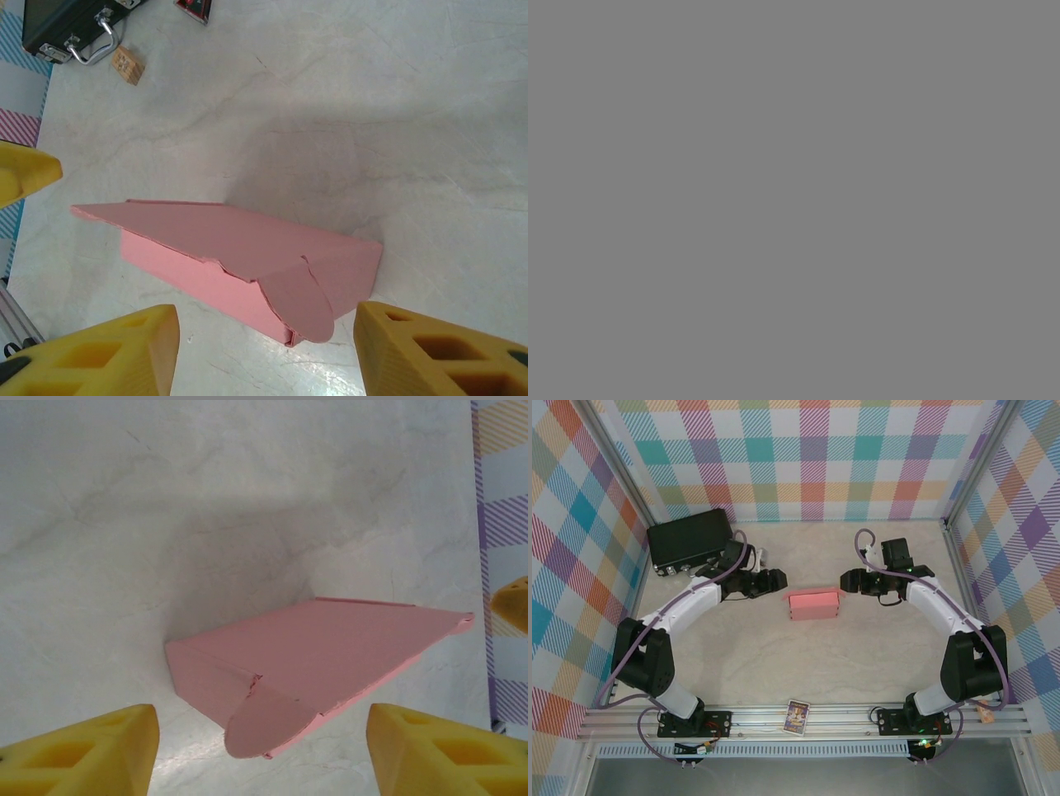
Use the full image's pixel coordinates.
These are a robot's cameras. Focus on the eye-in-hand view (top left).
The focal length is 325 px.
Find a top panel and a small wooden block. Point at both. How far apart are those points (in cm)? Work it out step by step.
Top panel: pixel (205, 227), depth: about 18.8 cm
Small wooden block: pixel (126, 64), depth: about 42.4 cm
Difference in the image plane: about 24.1 cm
Depth difference = 42.4 - 18.8 = 23.6 cm
Distance = sqrt(difference in the image plane^2 + depth difference^2) = sqrt(24.1^2 + 23.6^2) = 33.7 cm
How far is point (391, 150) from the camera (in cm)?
22.7
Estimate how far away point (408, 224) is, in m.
0.216
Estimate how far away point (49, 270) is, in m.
0.534
